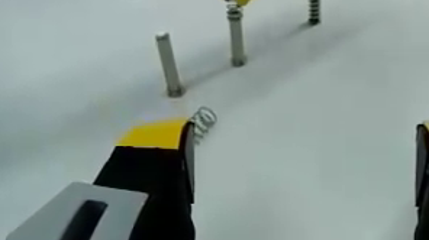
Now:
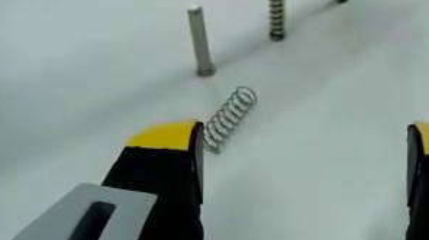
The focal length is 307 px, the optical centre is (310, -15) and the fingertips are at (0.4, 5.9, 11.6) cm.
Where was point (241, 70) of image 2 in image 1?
[209, 89]
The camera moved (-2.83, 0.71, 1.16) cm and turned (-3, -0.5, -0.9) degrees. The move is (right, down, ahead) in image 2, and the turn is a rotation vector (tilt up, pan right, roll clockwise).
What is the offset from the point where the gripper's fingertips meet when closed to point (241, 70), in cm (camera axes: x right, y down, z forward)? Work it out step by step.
Match in image 1: (209, 89)
Lens distortion: too large to triangulate
Depth ~ 23.9 cm
Right of the camera ~ -5.6 cm
Down from the camera ~ 6.9 cm
From the fingertips = (right, down, depth) - fingertips = (-5.6, 6.9, 23.9) - (0.4, 5.9, 11.6) = (-6.0, 1.0, 12.3) cm
Is that point where the fingertips would close? no
